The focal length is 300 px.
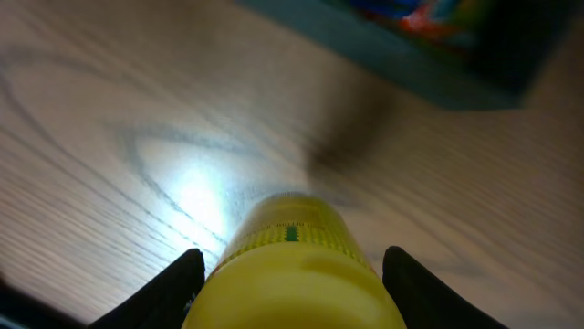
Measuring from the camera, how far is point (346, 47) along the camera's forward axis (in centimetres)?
20.2

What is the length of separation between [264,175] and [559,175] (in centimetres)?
21.7

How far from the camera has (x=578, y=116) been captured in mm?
208

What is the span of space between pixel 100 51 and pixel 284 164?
6.20 inches

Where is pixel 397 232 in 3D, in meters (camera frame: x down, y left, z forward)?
(0.053, -0.083, 0.226)

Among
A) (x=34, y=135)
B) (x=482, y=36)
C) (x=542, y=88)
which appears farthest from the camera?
(x=34, y=135)

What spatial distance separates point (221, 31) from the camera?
0.209m

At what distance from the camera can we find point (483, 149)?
214 mm

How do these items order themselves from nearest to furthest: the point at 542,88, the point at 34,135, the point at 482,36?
1. the point at 482,36
2. the point at 542,88
3. the point at 34,135

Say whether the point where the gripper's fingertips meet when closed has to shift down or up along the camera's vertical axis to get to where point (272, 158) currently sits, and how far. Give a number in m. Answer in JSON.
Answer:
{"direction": "up", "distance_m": 0.038}

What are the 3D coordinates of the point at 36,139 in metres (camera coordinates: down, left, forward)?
(-0.018, 0.195, 0.226)

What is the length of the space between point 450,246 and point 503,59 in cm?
13.7

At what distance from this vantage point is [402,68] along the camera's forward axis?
200mm

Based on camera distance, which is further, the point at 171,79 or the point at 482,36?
the point at 171,79

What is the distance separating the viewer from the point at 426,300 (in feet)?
0.209

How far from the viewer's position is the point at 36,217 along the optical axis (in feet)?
0.775

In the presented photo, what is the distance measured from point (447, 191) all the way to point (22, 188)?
0.330 m

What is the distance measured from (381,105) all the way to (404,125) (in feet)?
0.073

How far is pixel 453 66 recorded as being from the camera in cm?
18.7

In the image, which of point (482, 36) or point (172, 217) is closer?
point (482, 36)

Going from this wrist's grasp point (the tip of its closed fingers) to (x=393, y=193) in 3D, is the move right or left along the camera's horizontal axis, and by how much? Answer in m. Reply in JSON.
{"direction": "right", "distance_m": 0.078}

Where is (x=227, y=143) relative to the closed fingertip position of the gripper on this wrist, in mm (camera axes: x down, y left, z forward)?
(-49, 46, 126)

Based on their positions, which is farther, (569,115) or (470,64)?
(569,115)

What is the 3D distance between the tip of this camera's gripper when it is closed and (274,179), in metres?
0.131

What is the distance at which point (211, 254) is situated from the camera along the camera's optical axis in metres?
0.235

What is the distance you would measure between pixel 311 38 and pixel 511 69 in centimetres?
12.0

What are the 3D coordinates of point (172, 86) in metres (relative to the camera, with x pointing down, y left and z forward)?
(-0.056, 0.085, 0.216)
